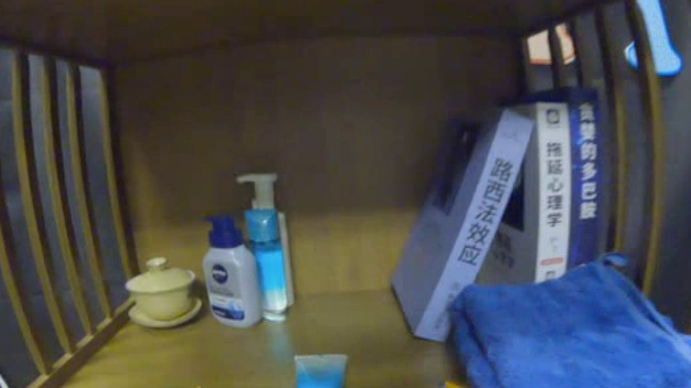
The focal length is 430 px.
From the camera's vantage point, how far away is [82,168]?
0.411 meters

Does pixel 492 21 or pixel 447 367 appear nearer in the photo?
pixel 447 367

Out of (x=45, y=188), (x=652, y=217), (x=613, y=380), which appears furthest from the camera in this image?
(x=45, y=188)

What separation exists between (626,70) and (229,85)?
0.437 metres

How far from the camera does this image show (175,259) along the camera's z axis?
1.723ft

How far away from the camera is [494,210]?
36.9cm

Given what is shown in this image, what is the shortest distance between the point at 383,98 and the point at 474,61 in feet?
0.449

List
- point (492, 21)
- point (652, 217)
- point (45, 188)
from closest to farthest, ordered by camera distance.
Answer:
point (652, 217)
point (45, 188)
point (492, 21)

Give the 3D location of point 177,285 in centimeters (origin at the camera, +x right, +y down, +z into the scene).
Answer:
(-18.2, 11.2, 43.4)

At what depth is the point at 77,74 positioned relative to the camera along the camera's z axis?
40.4cm

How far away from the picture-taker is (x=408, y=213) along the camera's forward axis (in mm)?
535

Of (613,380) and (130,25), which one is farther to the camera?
(130,25)

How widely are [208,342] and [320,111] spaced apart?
0.331 meters

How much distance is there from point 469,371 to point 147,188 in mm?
446

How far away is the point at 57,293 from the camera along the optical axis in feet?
1.079

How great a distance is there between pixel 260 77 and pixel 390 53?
164 mm

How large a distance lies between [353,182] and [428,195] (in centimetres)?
9.4

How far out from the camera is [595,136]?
356mm

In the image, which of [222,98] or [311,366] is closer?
[311,366]

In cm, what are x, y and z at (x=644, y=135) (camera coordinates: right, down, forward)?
(24.9, -6.3, 29.7)

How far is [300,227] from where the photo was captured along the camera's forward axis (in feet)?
1.739

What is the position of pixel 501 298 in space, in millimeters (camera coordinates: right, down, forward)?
(124, 93, 317)

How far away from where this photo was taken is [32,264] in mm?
307
